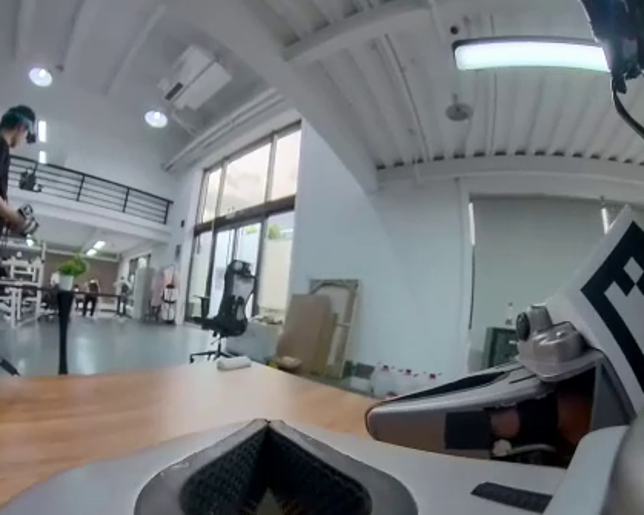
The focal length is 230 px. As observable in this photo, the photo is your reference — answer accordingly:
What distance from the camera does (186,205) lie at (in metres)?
4.987

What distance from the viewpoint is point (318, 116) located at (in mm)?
1891

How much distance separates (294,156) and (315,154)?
2.282ft

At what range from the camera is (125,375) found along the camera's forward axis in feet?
1.684

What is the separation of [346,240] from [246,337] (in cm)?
184.4

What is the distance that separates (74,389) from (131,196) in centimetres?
590.9

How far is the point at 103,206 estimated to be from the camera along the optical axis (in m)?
3.771

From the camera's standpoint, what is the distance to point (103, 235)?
422.0 centimetres

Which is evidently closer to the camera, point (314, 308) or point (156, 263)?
point (314, 308)

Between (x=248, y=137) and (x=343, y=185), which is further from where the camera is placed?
(x=248, y=137)

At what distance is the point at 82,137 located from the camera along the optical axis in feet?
10.830

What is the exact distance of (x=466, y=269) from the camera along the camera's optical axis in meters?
2.452

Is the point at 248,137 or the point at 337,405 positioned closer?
the point at 337,405

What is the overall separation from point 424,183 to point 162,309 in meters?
5.050

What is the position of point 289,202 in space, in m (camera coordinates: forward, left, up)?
(3.877, 0.509, 0.925)

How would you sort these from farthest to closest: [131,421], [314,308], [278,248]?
1. [278,248]
2. [314,308]
3. [131,421]

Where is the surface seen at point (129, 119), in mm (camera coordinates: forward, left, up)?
(4134, 4238, 3631)

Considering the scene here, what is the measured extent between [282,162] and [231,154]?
1.594 m

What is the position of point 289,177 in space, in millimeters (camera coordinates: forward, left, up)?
(4099, 525, 1418)

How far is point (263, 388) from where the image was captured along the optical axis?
2.272 feet

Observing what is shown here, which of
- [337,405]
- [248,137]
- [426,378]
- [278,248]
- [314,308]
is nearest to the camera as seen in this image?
[337,405]

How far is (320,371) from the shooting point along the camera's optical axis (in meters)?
2.493

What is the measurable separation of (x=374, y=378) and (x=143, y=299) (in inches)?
192.30
